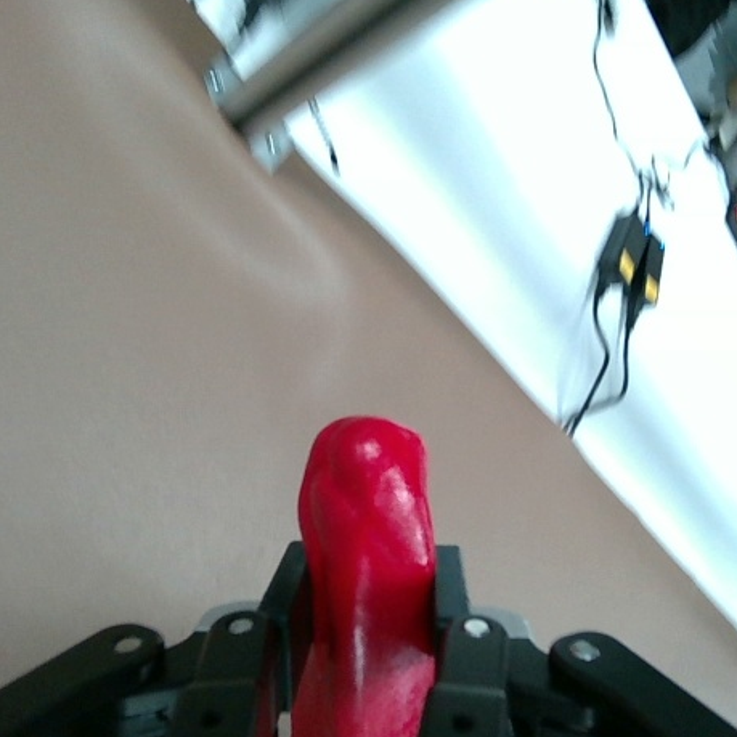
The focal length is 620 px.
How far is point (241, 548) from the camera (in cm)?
44.5
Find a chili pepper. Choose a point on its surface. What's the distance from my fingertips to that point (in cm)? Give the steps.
Where the fingertips would meet: pixel (373, 605), depth ≈ 16.4 cm
Chili pepper: pixel (363, 506), depth ≈ 13.5 cm
Forward = object depth - fingertip depth = 13.5 - 16.4 = -2.9 cm
Right of the fingertips ≈ 0.0 cm
Down from the fingertips ≈ -3.3 cm
Total distance = √(forward² + right² + down²) = √((-2.9)² + 0.0² + (-3.3)²) = 4.4 cm
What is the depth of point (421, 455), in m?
0.148
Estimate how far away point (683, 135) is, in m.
1.012
